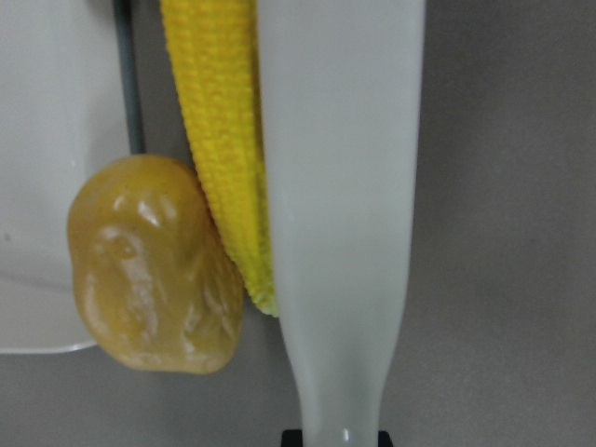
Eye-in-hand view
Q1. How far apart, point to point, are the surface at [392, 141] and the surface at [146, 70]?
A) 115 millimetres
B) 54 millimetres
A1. A

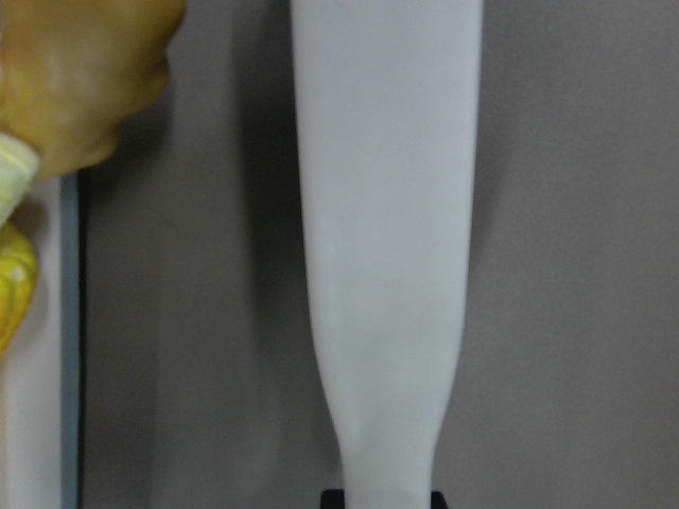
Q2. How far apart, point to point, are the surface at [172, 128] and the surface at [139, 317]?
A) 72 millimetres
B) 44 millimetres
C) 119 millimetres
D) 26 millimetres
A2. A

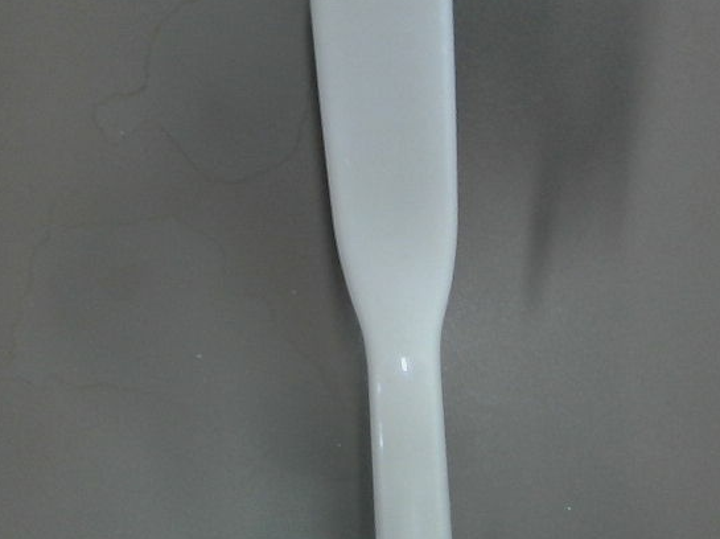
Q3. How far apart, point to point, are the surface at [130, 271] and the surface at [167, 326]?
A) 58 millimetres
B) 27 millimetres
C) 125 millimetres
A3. B

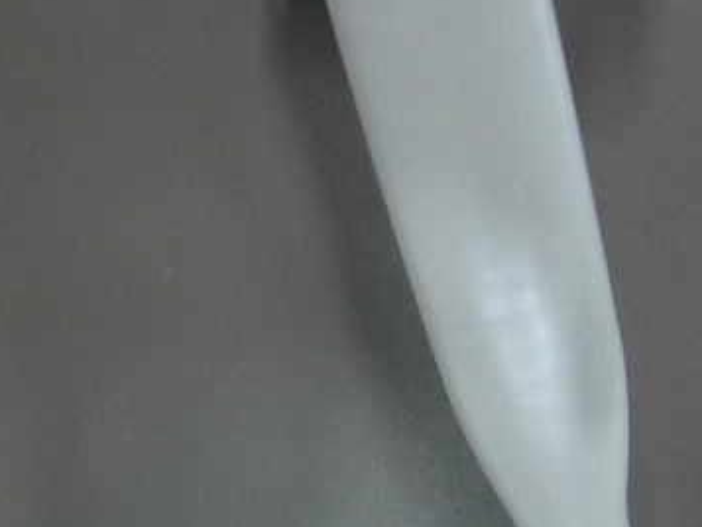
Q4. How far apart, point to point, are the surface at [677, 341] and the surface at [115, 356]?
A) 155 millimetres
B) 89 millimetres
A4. A

